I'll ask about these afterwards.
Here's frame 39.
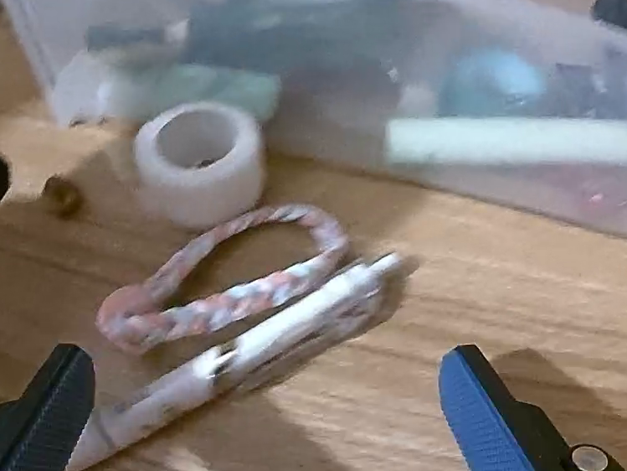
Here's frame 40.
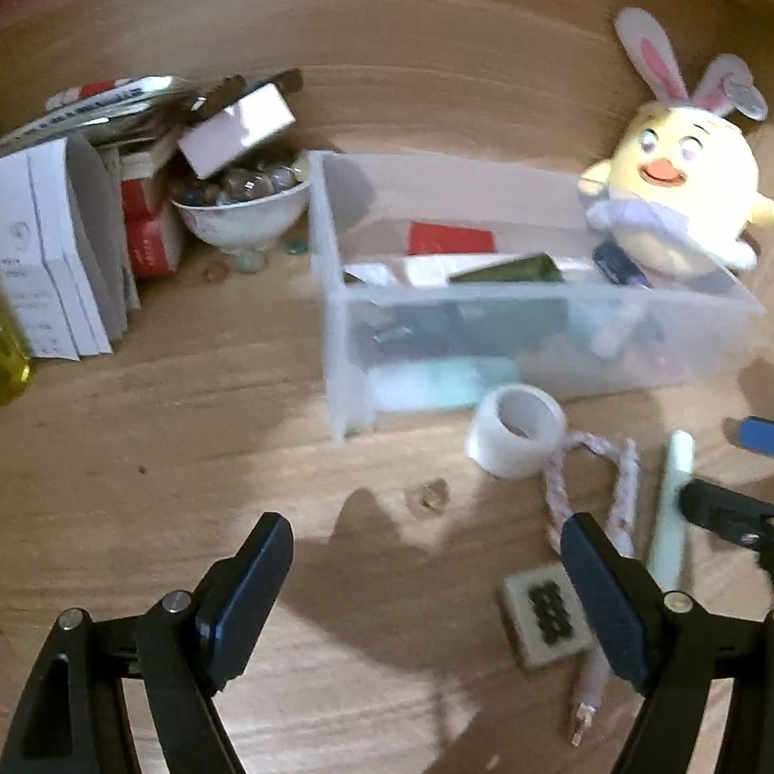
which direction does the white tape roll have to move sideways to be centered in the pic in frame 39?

right

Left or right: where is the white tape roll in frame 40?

right

